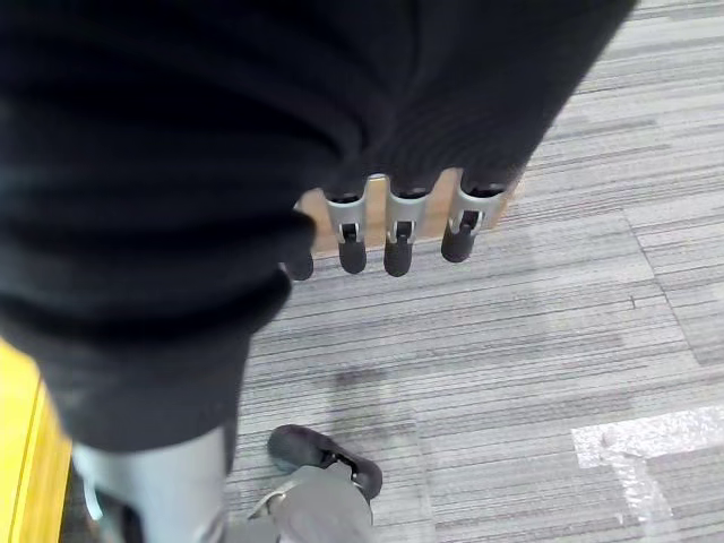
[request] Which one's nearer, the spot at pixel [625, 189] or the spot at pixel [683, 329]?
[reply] spot at pixel [683, 329]
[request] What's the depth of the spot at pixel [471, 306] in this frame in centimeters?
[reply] 59.6
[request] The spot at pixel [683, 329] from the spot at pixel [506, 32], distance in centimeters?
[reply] 72.8
